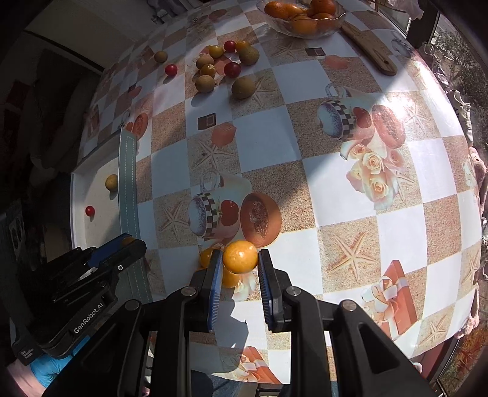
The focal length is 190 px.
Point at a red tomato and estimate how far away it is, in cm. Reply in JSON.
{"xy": [231, 69], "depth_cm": 18.6}
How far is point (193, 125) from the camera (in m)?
0.217
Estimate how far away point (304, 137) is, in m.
0.170
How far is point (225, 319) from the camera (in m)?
0.187
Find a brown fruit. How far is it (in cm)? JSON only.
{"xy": [243, 89], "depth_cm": 17.6}
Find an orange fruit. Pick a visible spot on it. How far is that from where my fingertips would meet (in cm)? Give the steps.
Where the fingertips would meet: at (240, 260), depth ≈ 12.9 cm
Orange fruit: at (239, 254), depth ≈ 11.2 cm
Forward = object depth - fingertip depth = 11.2 - 12.9 = -1.7 cm
Right of the fingertips ≈ -0.1 cm
Down from the fingertips ≈ -0.9 cm
Straight-line distance = √(forward² + right² + down²) = √((-1.7)² + (-0.1)² + (-0.9)²) = 1.9 cm
